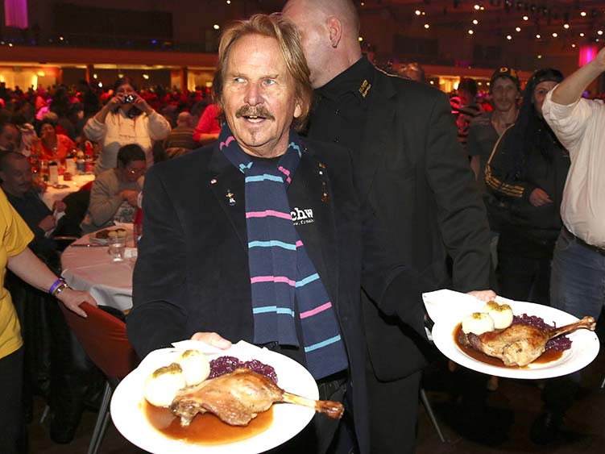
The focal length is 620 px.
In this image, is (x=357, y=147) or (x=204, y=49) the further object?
(x=204, y=49)

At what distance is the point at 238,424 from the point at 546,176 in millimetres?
3069

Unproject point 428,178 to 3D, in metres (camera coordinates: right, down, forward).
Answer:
(0.46, -0.18, 2.28)

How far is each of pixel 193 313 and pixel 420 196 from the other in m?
1.06

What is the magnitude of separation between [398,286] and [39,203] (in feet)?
11.3

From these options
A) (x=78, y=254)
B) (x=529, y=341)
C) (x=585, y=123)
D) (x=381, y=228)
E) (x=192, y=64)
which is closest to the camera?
(x=529, y=341)

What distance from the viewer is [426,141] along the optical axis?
2.26m

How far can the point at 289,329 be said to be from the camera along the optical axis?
1.63 metres

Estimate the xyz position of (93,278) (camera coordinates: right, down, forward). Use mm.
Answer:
(-1159, 285, 3429)

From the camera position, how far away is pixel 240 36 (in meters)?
1.62

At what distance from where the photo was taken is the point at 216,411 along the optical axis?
4.06 ft

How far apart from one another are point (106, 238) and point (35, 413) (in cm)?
120

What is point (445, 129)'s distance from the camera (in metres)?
2.26

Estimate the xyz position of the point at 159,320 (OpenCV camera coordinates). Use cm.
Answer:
(-35, 23, 150)

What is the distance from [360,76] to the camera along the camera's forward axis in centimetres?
236

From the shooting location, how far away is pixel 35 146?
7411 millimetres

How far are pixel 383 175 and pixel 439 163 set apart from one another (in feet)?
0.67

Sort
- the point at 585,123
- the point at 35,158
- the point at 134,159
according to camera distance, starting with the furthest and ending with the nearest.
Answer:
the point at 35,158
the point at 134,159
the point at 585,123

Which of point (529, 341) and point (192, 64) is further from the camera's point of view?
point (192, 64)

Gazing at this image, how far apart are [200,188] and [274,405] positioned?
605 mm

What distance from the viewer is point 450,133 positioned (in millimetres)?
2273

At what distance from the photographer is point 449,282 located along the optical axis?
251 cm

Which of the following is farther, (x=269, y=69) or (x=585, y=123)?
(x=585, y=123)
